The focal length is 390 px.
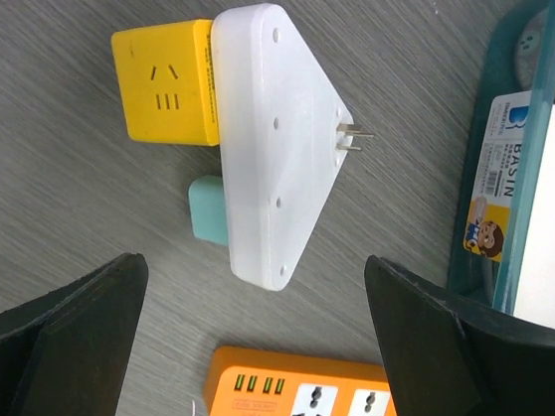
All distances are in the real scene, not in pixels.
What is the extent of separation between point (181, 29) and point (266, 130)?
6.1cm

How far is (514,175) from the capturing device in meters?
0.282

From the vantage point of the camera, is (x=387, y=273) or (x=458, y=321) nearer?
(x=458, y=321)

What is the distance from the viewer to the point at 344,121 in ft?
0.872

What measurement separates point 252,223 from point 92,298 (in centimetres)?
11.6

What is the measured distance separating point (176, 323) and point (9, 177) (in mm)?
147

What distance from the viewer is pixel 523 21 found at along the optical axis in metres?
0.340

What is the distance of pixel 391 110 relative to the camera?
1.045 feet

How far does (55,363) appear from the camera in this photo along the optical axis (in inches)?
3.19

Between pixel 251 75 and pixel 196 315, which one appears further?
pixel 196 315

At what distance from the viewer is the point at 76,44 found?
24.0cm

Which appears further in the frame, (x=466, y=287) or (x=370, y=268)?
(x=466, y=287)

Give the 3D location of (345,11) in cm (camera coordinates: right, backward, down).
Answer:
(5.1, -29.6, -14.7)

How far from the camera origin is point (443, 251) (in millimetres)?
353

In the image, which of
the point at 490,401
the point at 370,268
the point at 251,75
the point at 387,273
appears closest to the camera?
the point at 490,401

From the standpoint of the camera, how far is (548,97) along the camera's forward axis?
0.848ft

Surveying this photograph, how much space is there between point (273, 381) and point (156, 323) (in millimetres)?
94

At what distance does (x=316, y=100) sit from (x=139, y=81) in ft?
0.319

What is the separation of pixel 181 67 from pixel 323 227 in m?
0.171

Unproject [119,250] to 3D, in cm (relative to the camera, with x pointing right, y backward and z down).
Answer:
(-10.8, -26.3, 2.9)

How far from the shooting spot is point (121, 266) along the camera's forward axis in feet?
0.411

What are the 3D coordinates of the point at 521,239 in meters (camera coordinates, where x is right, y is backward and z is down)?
(0.166, -0.269, 0.022)

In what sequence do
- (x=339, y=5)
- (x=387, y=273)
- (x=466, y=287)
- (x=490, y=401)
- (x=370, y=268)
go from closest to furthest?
(x=490, y=401)
(x=387, y=273)
(x=370, y=268)
(x=339, y=5)
(x=466, y=287)
